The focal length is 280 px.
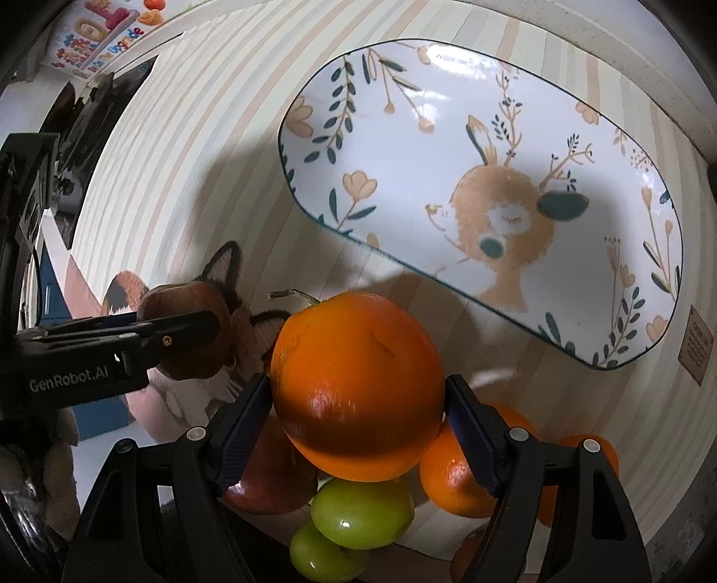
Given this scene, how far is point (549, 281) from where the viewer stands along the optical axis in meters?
0.125

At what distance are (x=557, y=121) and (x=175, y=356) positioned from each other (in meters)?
0.281

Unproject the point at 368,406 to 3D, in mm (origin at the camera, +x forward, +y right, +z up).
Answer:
(82, 3, -31)

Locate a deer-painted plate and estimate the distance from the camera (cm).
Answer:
(493, 202), 13.3 cm

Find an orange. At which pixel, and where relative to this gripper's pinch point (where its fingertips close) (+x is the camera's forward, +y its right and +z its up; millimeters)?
(359, 386), offset (-46, 0, 12)

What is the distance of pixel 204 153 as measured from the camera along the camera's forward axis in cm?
19.3

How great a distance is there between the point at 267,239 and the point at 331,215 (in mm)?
59

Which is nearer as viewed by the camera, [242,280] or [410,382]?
[410,382]

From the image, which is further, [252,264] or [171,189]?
[171,189]

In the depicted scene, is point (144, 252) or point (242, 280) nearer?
point (242, 280)

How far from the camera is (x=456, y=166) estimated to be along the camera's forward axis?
138 mm

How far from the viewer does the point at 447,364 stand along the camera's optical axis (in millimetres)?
148

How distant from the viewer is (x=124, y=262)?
22.3cm

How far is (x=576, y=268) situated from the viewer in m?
0.121

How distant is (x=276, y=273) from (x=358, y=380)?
112mm

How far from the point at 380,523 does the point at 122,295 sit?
31.7 cm

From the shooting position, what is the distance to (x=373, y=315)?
94 millimetres

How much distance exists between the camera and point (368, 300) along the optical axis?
0.100m

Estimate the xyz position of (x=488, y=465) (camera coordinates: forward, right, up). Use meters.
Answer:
(0.062, 0.036, -0.045)
